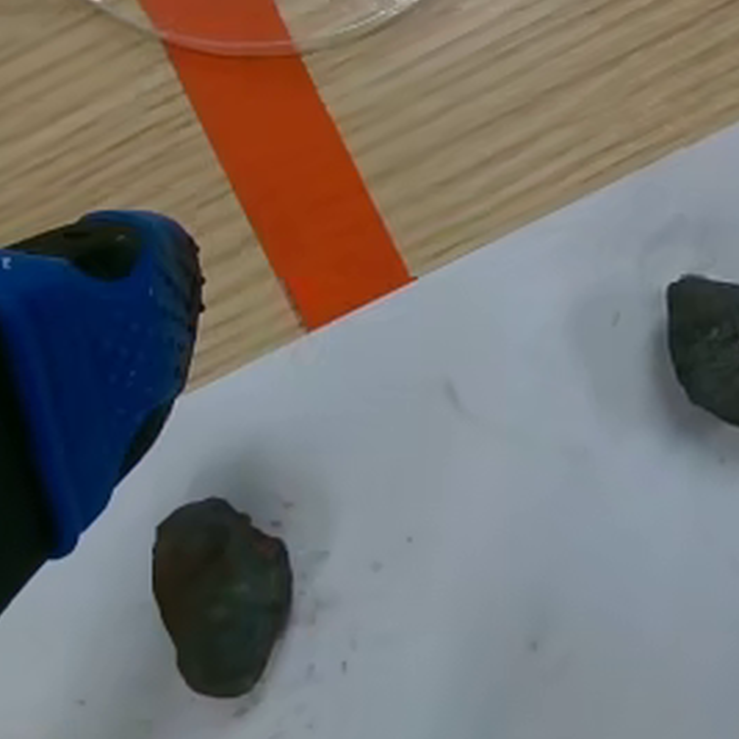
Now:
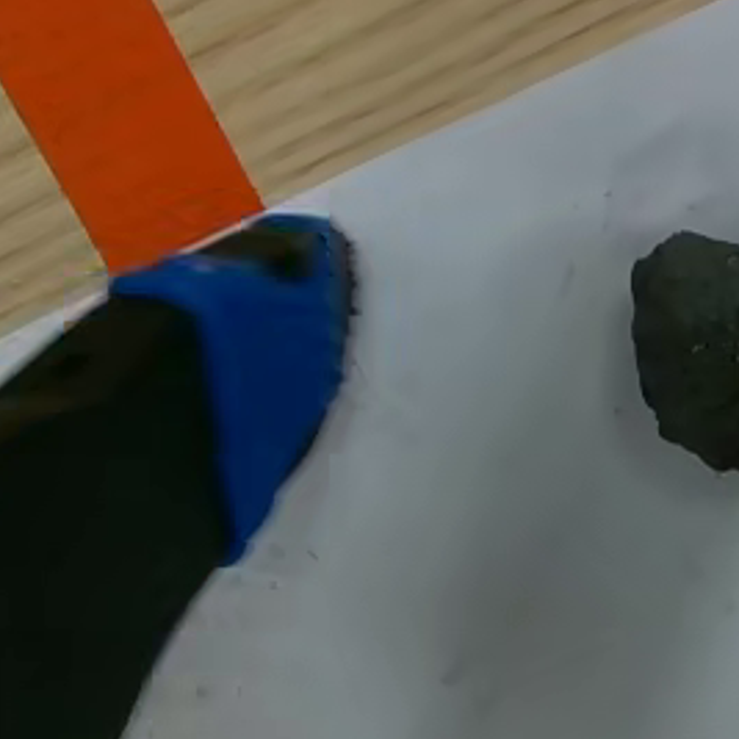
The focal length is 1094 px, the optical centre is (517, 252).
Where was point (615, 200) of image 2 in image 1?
[643, 269]
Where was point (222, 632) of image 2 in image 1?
[365, 612]
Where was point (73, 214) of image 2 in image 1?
[279, 287]
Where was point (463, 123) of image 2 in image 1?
[545, 220]
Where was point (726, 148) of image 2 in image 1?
[711, 233]
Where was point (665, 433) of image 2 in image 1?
[695, 400]
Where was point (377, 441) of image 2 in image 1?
[486, 447]
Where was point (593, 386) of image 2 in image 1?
[634, 399]
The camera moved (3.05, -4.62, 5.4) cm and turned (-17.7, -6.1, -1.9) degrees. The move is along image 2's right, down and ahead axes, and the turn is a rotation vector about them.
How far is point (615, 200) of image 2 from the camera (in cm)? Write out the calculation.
Same point in image 1: (643, 269)
Lens distortion: small
Corrected for the turn = (643, 269) rotated by (17.7, 6.1, 1.9) degrees = (777, -75)
Parallax in y = -75 - 200 = -275 px
Pixels from centre = -75 - 252 = -327 px
Depth = (focal length · move down - pixels from centre · move ahead) / parallax = (1094 · (-4.62) - (-327) · 5.4) / (-275) = (-5054.28 - (-1765.8)) / (-275) = -3288.48 / (-275) = 12.0 cm
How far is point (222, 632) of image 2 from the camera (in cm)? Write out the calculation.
Same point in image 1: (365, 612)
Lens distortion: small
Corrected for the turn = (365, 612) rotated by (17.7, 6.1, 1.9) degrees = (482, 257)
Parallax in y = 257 - 632 = -375 px
Pixels from centre = 257 - 252 = 5 px
Depth = (focal length · move down - pixels from centre · move ahead) / parallax = (1094 · (-4.62) - 5 · 5.4) / (-375) = (-5054.28 - 27) / (-375) = -5081.28 / (-375) = 13.6 cm
